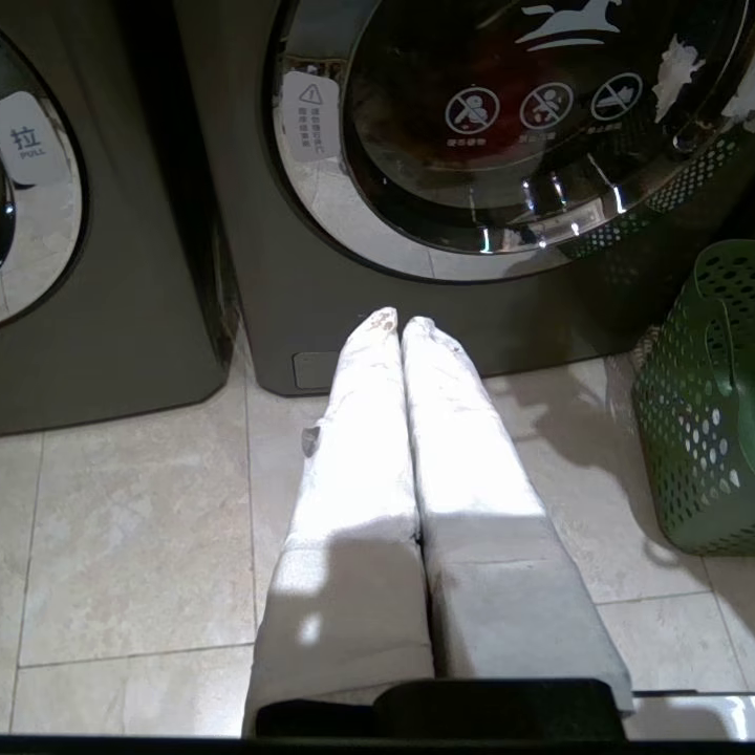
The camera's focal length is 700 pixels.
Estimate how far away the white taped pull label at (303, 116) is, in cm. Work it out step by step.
True span ≈ 5.2 cm
Opposite edges: (282, 116), (338, 116)
Apparent span = 338 - 282 = 56 px
Distance = focal length · true span / apparent span = 700 · 5.2 / 56 = 65.0 cm
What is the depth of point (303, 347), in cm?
100.7
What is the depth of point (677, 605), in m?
0.966
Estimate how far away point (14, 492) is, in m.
1.085
